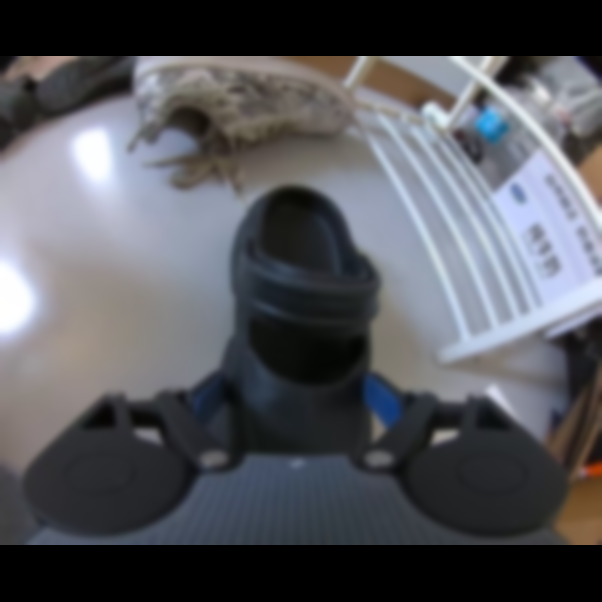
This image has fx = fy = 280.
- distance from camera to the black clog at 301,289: 12.1 centimeters
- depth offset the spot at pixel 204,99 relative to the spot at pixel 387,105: -28.0 centimeters
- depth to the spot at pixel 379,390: 11.2 centimeters
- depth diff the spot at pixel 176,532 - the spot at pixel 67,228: -17.4 centimeters
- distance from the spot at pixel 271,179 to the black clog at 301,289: 22.9 centimeters
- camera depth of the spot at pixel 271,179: 29.6 centimeters
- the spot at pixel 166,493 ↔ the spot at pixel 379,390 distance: 9.2 centimeters
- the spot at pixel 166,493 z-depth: 4.3 centimeters
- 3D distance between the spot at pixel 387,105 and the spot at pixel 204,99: 48.3 centimeters
